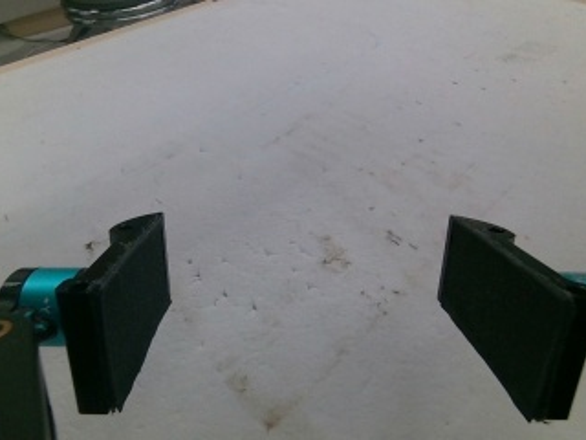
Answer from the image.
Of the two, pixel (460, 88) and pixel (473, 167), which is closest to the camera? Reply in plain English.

Closer: pixel (473, 167)

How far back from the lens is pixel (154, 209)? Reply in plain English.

It's 20.7cm away.

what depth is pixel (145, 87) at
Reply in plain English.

Depth: 30.7cm.

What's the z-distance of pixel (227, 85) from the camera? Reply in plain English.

Its depth is about 30.8cm.

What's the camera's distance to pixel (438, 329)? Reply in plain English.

It's roughly 16.0cm from the lens.

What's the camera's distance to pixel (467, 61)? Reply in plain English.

Maybe 33.2cm.

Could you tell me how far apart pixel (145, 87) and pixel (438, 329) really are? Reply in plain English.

Looks like 27.2cm.

